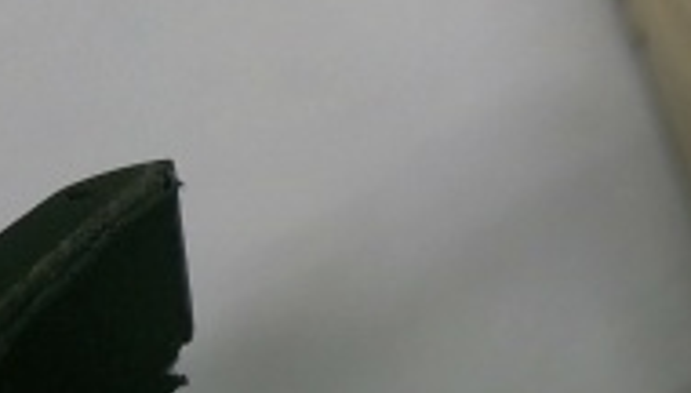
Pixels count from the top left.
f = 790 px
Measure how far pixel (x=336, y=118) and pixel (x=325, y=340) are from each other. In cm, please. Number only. 5.6
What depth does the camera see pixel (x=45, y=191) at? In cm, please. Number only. 20.2
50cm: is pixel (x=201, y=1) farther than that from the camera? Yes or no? no
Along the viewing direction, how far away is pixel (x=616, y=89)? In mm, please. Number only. 193
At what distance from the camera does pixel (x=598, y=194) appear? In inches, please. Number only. 7.1
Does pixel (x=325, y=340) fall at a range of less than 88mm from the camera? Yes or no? no
